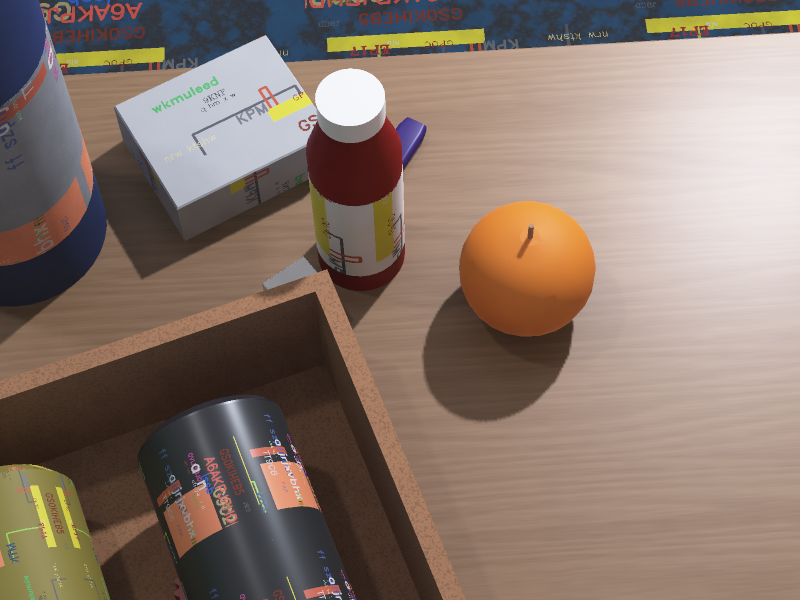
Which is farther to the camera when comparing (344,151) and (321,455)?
(321,455)

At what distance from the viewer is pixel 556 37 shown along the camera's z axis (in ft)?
5.843

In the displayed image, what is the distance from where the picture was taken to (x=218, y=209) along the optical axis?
850 millimetres

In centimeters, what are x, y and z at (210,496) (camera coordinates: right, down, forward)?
(-7.8, 8.1, 70.4)

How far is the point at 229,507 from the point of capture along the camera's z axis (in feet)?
2.299

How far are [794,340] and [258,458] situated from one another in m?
0.277

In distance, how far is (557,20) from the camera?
5.878 feet

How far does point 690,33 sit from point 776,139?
0.927m

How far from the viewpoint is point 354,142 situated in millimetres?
739

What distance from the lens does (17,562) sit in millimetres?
699

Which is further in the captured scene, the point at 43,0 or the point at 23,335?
the point at 43,0

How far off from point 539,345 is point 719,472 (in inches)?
4.12

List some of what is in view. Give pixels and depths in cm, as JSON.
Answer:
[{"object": "bottle", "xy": [356, 182], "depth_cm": 75.8}]

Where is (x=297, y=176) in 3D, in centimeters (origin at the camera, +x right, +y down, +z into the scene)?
(-5.2, -6.2, 86.5)

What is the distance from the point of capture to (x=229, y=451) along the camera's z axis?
71.1cm

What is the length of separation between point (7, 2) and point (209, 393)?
0.215 m

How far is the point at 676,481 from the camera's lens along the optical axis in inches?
31.17

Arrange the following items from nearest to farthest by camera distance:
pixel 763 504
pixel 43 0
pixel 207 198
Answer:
pixel 763 504 → pixel 207 198 → pixel 43 0
